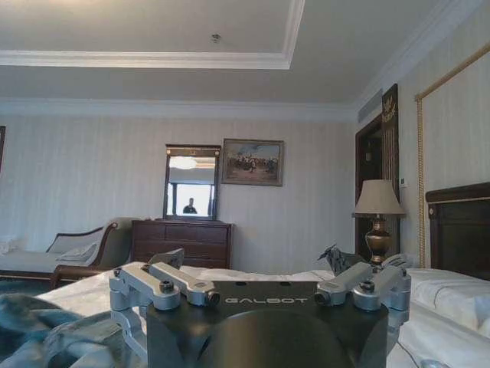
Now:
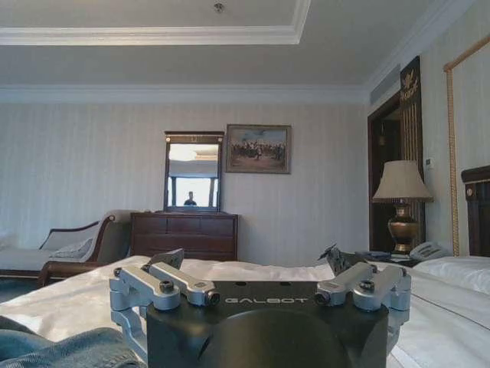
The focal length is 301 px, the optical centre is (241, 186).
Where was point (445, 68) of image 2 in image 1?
[416, 98]
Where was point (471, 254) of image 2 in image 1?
[431, 266]
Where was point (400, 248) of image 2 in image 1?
[376, 258]
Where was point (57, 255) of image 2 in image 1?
[63, 258]
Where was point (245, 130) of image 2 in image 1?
[240, 144]
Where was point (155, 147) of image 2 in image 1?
[156, 159]
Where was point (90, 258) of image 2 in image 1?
[94, 262]
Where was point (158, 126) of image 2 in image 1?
[159, 138]
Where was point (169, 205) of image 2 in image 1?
[168, 214]
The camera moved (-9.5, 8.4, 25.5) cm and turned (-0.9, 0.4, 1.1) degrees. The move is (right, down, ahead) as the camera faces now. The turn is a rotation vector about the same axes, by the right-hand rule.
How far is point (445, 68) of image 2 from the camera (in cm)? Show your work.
In image 1: (416, 98)
Lens distortion: small
With the camera's turn undone = (416, 98) rotated by (0.9, -0.4, -1.1) degrees = (412, 90)
Disparity in x = 412 - 445 = -33 px
Pixels from centre = 412 - 241 = 171 px
Depth = (focal length · move right - pixels from centre · move ahead) / disparity = (301 · (-9.5) - 171 · 25.5) / (-33) = (-2859.5 - 4360.5) / (-33) = -7220 / (-33) = 218.8 cm
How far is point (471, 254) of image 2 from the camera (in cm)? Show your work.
In image 1: (431, 266)
Lens distortion: small
With the camera's turn undone = (431, 266) rotated by (0.9, -0.4, -1.1) degrees = (429, 257)
Disparity in x = 429 - 471 = -42 px
Pixels from centre = 429 - 241 = 188 px
Depth = (focal length · move right - pixels from centre · move ahead) / disparity = (301 · (-9.5) - 188 · 25.5) / (-42) = (-2859.5 - 4794) / (-42) = -7653.5 / (-42) = 182.2 cm
